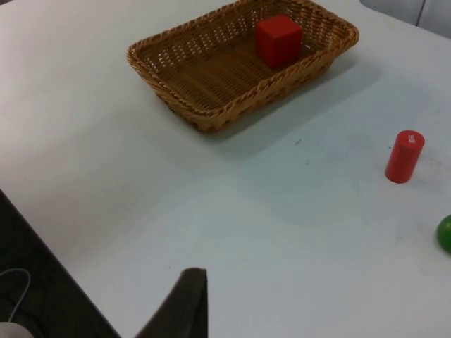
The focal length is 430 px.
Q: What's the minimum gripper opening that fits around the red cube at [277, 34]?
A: Around 6.7 centimeters.
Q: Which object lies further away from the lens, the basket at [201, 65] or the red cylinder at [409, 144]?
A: The basket.
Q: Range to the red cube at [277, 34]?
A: Around 61.3 centimeters.
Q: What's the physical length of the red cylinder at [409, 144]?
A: Around 6.5 centimeters.
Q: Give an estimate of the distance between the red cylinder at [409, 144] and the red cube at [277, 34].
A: Around 25.4 centimeters.
